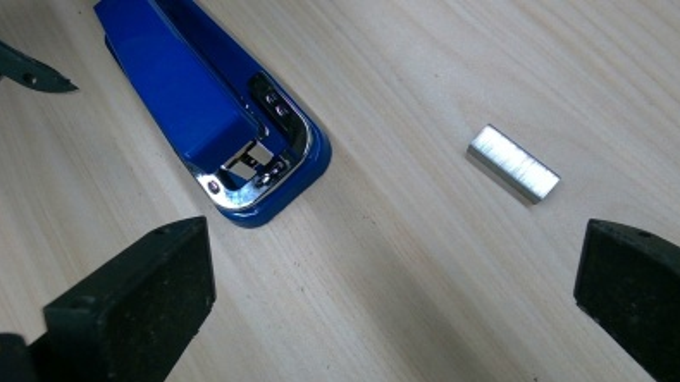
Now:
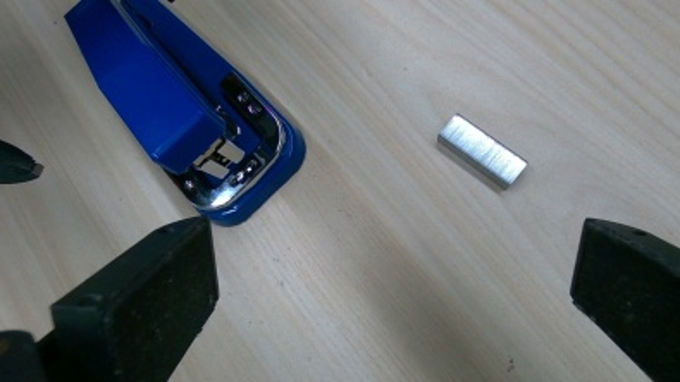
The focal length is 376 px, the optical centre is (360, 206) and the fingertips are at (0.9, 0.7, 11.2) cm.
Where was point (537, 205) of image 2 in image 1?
[568, 222]
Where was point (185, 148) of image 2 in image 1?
[218, 149]
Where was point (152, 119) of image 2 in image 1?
[185, 118]
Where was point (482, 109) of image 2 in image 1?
[515, 120]
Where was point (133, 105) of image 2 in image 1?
[166, 103]
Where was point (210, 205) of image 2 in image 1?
[233, 206]
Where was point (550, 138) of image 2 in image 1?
[583, 154]
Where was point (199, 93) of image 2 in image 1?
[231, 92]
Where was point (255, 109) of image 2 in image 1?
[284, 110]
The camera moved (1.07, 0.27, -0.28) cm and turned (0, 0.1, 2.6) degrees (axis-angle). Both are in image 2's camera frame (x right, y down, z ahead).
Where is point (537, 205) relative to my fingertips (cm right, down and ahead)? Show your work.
In image 1: (568, 222)
Lens distortion: small
Corrected for the turn = (568, 222) rotated by (0, -0.1, -2.6) degrees = (568, 213)
Parallax in x = 568 - 537 = 31 px
Pixels from centre = 568 - 360 = 208 px
Depth = (focal length * move right - pixels from centre * move ahead) / parallax = (376 * 1.07 - 208 * (-0.28)) / 31 = (402.32 - (-58.24)) / 31 = 460.56 / 31 = 14.9 cm
Right of the camera = (x - centre x) * depth / focal length = (537 - 360) * 14.9 / 376 = 7.0 cm
Down from the camera = (y - centre y) * depth / focal length = (205 - 206) * 14.9 / 376 = 0.0 cm
From the fingertips = (right, down, depth) - fingertips = (7.0, 0.0, 14.9) - (0.9, 0.7, 11.2) = (6.1, -0.7, 3.7) cm
Would the fingertips close on that exact spot? no
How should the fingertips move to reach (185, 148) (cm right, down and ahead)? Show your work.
In image 1: (218, 149)
Lens distortion: small
Corrected for the turn = (218, 149) rotated by (0, -0.1, -2.6) degrees = (215, 155)
Parallax in x = 215 - 185 = 30 px
Pixels from centre = 215 - 360 = -145 px
Depth = (focal length * move right - pixels from centre * move ahead) / parallax = (376 * 1.07 - (-145) * (-0.28)) / 30 = (402.32 - 40.6) / 30 = 361.72 / 30 = 12.1 cm
Right of the camera = (x - centre x) * depth / focal length = (185 - 360) * 12.1 / 376 = -5.6 cm
Down from the camera = (y - centre y) * depth / focal length = (148 - 206) * 12.1 / 376 = -1.9 cm
From the fingertips = (right, down, depth) - fingertips = (-5.6, -1.9, 12.1) - (0.9, 0.7, 11.2) = (-6.5, -2.6, 0.9) cm
Would the fingertips close on that exact spot? no
